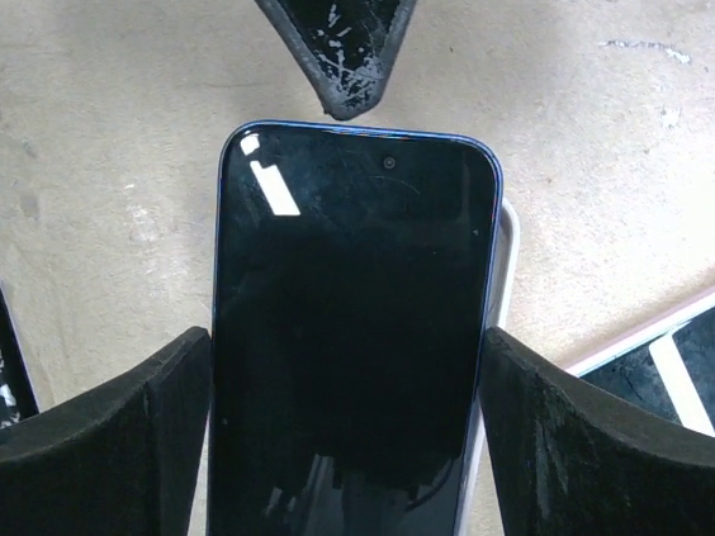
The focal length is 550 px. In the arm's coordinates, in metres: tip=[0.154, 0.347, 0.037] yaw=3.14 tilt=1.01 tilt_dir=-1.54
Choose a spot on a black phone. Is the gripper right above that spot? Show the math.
Black phone: at (359, 207)
Spot straight below the gripper: (346, 338)
Gap right in the image ≈ 0.004 m
Gap up in the image ≈ 0.034 m
Image right, in the arm's axes = (cos(yaw), sin(yaw)) = (cos(3.14), sin(3.14)) = (-1.000, 0.002)
Image up, in the arm's axes = (-sin(yaw), cos(yaw)) = (-0.002, -1.000)
Move = gap right × image right + gap up × image up = 0.004 × (-1.000, 0.002) + 0.034 × (-0.002, -1.000) = (-0.004, -0.034) m
New position = tip + move = (0.154, 0.347) + (-0.004, -0.034) = (0.150, 0.313) m
Length of the move = √((-0.004)² + (-0.034)²) = 0.034 m
Lined up (within 0.02 m)? 0.034 ≥ 0.02, so no
